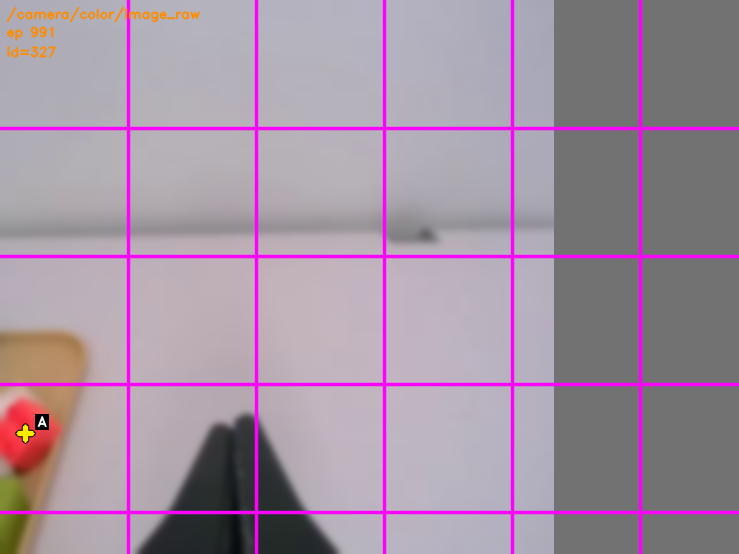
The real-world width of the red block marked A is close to 1.4 inches.
